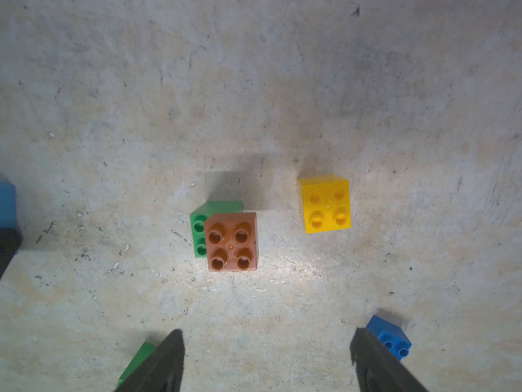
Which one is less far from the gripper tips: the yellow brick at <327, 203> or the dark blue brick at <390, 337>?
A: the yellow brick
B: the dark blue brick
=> A
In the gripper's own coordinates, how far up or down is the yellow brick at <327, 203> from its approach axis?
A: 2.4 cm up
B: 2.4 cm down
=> A
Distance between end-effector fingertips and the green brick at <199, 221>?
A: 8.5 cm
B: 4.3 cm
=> A
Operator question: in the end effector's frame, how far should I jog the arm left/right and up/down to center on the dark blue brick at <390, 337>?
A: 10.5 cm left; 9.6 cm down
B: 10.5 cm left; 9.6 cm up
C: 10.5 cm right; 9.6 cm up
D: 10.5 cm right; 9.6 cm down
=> D
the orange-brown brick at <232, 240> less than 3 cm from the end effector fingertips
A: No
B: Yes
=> A
